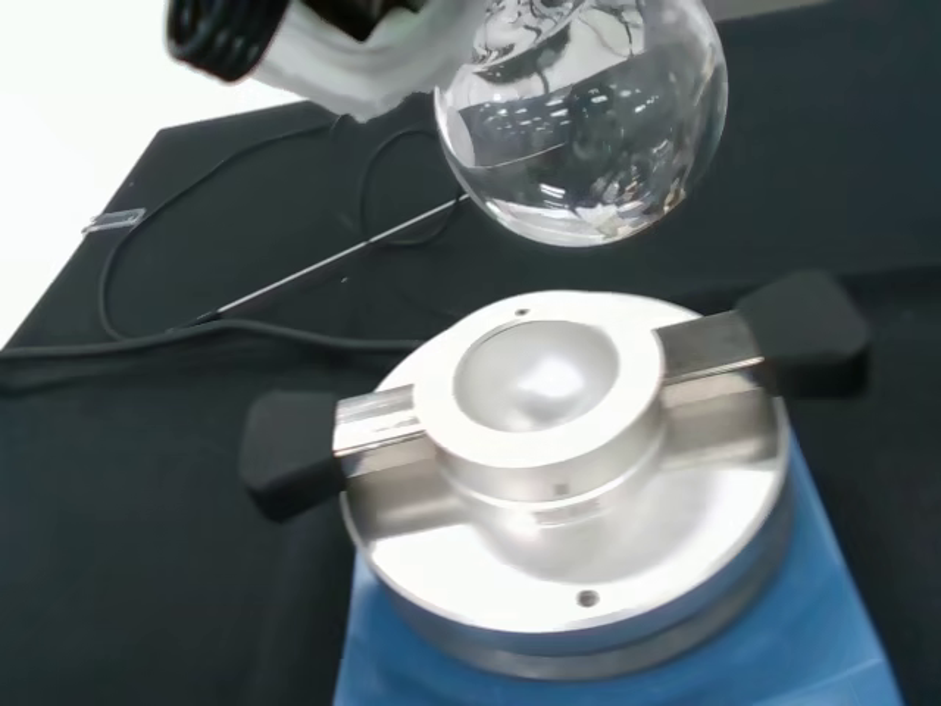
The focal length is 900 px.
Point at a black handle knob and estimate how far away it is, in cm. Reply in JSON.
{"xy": [288, 469], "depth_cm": 27.3}
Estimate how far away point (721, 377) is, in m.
0.268
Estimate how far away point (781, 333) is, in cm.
26.4
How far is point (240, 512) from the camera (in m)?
0.427
